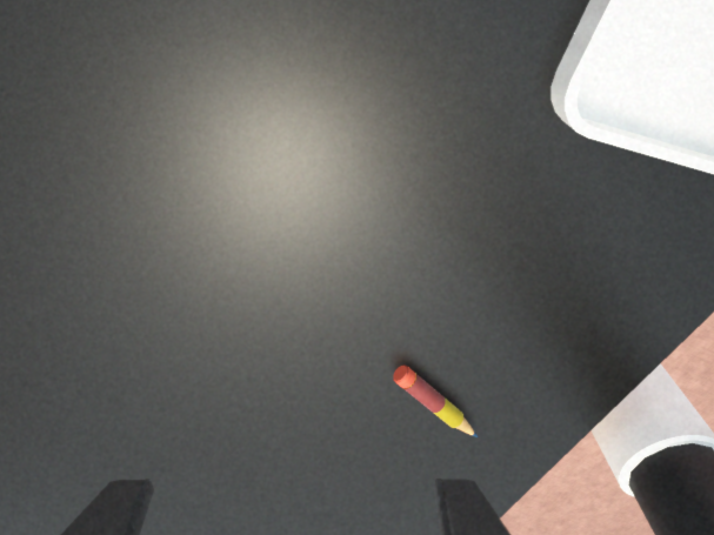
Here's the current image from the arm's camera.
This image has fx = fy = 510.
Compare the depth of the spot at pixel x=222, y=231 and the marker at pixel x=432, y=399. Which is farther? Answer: The marker at pixel x=432, y=399
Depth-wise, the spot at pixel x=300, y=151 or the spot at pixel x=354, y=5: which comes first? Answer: The spot at pixel x=354, y=5
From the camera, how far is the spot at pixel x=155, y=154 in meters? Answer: 0.284 meters
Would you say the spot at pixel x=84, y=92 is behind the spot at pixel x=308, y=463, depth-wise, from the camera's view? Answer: No
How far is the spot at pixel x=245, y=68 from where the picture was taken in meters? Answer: 0.261 meters
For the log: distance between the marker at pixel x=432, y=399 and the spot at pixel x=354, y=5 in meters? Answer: 0.272 meters
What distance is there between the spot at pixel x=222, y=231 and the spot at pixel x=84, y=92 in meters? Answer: 0.103 meters
